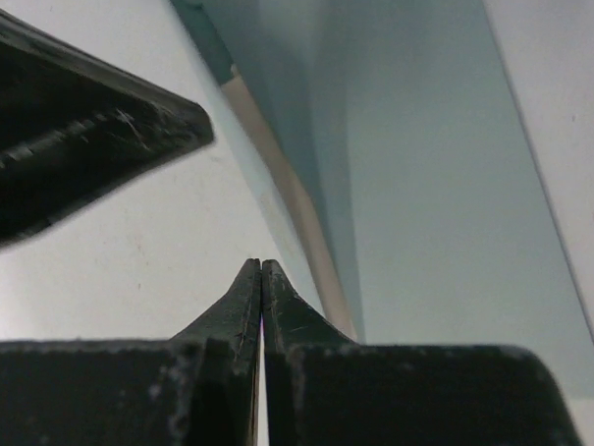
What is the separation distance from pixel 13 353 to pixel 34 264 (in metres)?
0.30

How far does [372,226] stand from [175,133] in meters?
0.09

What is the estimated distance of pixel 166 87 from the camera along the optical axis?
0.622 ft

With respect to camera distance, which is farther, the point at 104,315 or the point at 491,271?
the point at 104,315

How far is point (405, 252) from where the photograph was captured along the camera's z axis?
0.18m

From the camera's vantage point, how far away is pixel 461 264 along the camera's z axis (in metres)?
0.17

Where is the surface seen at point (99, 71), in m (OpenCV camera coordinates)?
(-0.058, -0.045, 0.120)

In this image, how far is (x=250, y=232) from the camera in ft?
0.67

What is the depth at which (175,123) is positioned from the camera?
0.14 meters

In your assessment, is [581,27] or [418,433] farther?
[581,27]

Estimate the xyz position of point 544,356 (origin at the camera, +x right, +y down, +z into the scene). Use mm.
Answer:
(96, 52, 171)

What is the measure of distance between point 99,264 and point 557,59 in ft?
0.82

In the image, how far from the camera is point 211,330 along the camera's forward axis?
0.272ft

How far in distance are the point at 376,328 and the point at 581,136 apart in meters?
0.11

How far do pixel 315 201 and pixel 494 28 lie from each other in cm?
8.8

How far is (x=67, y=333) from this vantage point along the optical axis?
30.4 cm

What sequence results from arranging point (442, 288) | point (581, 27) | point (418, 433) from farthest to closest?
point (442, 288) > point (581, 27) > point (418, 433)

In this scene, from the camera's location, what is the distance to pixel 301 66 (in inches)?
6.42

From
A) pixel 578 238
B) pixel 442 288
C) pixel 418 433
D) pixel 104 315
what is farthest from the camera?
pixel 104 315

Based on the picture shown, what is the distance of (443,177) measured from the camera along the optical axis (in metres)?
0.16

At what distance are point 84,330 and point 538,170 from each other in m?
0.29

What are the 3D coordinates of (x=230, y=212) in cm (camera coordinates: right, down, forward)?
(-3.3, -0.5, 20.3)

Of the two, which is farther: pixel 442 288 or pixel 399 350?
pixel 442 288
